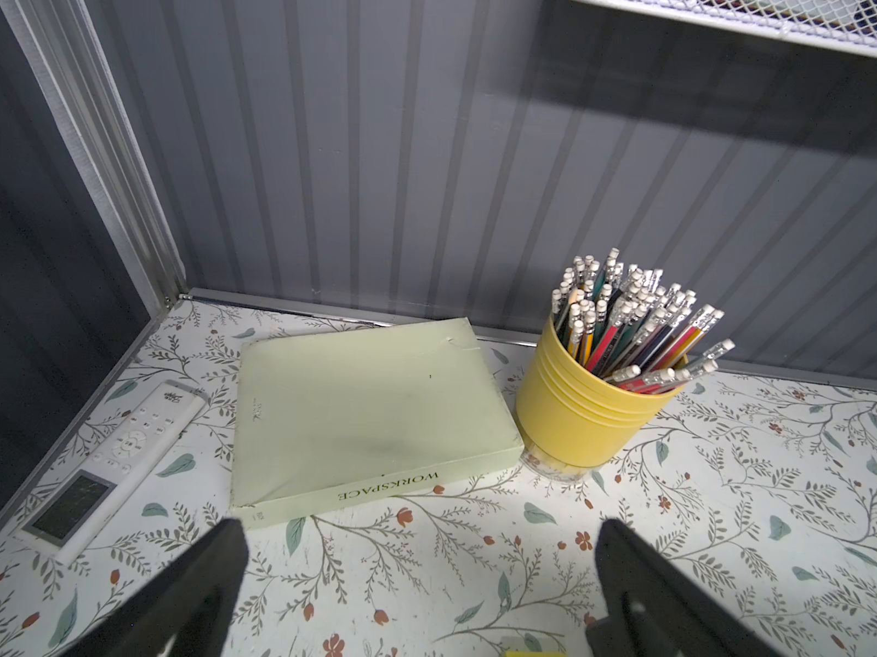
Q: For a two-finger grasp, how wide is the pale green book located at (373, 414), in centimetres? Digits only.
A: 17.4
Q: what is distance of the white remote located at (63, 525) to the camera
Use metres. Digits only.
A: 0.296
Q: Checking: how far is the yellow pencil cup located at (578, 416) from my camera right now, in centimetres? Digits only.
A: 31.1
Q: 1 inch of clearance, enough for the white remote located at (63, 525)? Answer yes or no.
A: No.
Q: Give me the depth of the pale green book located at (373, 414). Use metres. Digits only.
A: 0.370
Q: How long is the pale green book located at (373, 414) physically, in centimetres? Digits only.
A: 26.7
